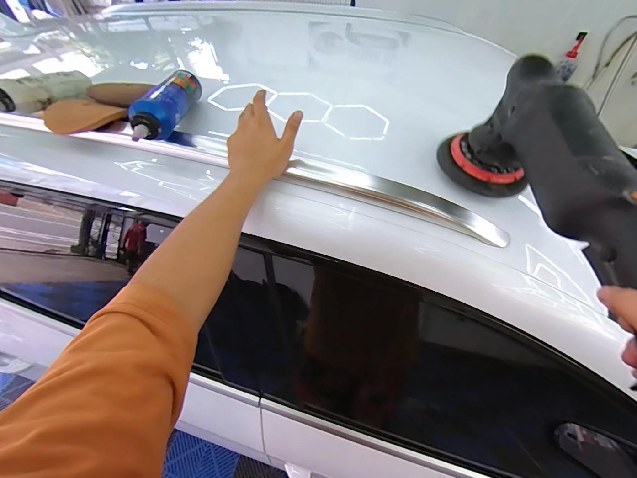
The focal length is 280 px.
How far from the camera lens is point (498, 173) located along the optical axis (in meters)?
0.438

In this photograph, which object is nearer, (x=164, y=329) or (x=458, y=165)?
(x=164, y=329)

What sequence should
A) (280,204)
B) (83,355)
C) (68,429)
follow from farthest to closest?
(280,204), (83,355), (68,429)

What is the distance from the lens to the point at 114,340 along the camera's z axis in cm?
23.1

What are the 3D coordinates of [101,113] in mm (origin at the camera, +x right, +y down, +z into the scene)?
(-427, -247, 545)

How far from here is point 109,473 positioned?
0.178 m

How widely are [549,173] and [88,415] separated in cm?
47.1

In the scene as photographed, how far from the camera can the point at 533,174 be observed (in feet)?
1.083

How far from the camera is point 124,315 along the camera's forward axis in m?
0.248

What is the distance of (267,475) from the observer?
4.513ft

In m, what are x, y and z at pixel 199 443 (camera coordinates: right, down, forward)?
(-0.629, 1.074, 1.467)

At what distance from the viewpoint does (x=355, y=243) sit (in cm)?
50.9

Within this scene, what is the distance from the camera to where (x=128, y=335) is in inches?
9.39

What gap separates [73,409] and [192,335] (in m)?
0.118

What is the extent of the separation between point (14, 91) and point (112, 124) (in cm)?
17.9

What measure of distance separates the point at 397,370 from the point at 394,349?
0.074 metres

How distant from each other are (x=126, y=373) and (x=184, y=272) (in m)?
0.109

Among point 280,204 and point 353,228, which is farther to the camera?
point 353,228

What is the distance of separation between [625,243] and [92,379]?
0.440 meters

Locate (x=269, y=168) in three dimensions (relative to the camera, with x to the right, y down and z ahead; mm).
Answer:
(-74, -106, 418)

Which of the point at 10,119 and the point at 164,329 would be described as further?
the point at 10,119

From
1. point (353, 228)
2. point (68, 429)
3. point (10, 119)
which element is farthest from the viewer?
point (10, 119)

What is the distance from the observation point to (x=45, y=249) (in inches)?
83.94
